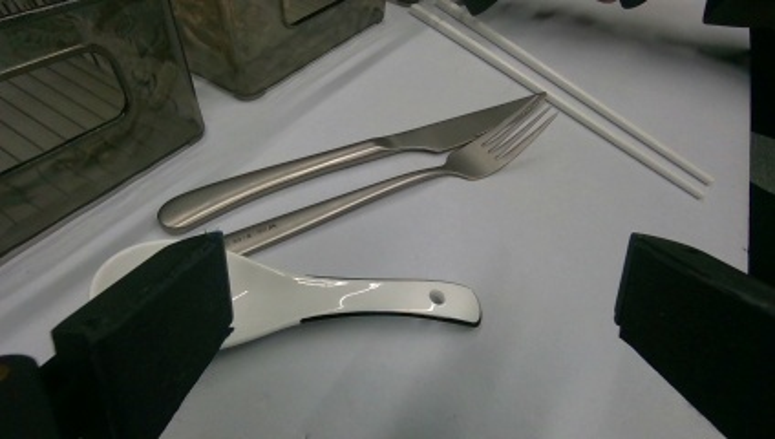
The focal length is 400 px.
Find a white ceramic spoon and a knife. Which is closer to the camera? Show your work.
White ceramic spoon: pixel (280, 299), depth: about 15.0 cm
Knife: pixel (443, 136), depth: about 22.2 cm
Compare the depths: 15.0 < 22.2
Answer: white ceramic spoon
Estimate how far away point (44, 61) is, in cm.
13.5
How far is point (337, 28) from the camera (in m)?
0.27
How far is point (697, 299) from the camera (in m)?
0.07
